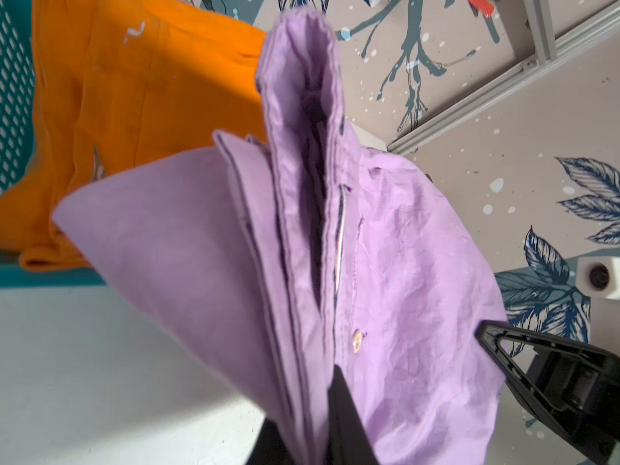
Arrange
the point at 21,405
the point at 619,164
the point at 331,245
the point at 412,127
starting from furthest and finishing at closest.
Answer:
the point at 412,127, the point at 619,164, the point at 21,405, the point at 331,245

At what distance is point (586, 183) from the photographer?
1.828ft

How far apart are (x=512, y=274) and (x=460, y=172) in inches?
11.38

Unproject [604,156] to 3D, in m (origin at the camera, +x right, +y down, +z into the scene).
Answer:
(0.626, -0.152, 0.541)

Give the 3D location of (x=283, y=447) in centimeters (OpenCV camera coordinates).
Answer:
(-0.6, 4.7, 6.1)

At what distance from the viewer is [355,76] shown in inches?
24.60

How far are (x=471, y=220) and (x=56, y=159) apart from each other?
822 millimetres

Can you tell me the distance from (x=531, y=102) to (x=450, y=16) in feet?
1.002

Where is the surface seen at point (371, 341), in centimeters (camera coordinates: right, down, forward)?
(5.1, 8.3, 21.4)

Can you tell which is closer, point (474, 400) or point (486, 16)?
point (474, 400)

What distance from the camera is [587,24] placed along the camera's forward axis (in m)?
0.550

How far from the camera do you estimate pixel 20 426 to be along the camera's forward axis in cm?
20.6

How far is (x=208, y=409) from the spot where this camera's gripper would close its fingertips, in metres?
0.267

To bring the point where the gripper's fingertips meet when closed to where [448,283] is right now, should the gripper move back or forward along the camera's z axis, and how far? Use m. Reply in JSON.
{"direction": "forward", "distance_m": 0.126}

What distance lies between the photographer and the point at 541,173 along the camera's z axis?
613mm

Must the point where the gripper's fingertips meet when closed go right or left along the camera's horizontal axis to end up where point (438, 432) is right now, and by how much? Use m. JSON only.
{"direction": "right", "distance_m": 0.095}

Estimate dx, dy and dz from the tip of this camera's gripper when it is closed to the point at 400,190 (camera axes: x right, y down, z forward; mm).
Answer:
(83, -86, 145)

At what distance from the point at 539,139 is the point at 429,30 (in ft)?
1.198

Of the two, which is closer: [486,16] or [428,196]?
[428,196]

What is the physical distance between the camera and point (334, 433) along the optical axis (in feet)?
0.212

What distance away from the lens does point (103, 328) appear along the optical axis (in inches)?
10.03

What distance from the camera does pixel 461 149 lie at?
2.453 feet

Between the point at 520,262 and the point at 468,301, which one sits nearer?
the point at 468,301

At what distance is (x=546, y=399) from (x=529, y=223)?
580 mm

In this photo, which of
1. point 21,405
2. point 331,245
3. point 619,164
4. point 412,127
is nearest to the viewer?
point 331,245

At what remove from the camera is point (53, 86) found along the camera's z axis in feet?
0.660

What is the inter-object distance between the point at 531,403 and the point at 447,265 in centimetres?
11.3
